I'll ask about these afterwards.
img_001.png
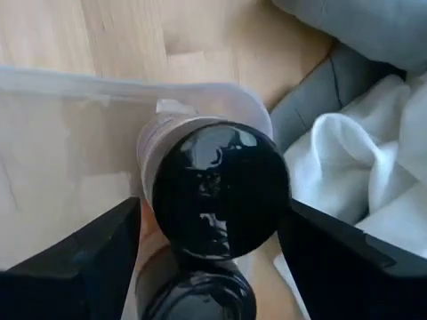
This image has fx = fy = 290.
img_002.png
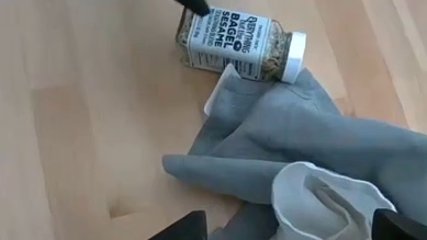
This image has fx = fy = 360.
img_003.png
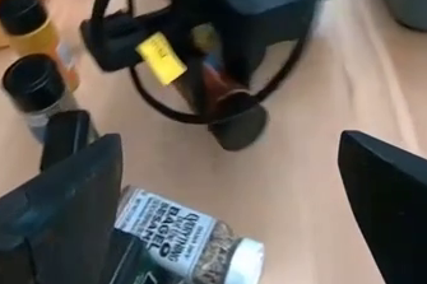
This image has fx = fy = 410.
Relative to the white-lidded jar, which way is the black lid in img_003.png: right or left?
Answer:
left
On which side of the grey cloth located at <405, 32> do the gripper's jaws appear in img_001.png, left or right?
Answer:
left
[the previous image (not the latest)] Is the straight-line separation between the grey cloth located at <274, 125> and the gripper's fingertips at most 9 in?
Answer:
yes
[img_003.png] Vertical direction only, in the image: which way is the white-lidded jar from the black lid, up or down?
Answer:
down
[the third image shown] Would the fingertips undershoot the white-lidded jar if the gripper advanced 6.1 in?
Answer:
no
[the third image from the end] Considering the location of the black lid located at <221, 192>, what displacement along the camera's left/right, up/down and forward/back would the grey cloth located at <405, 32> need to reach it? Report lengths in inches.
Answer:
left: 3.9, down: 2.9, back: 2.3
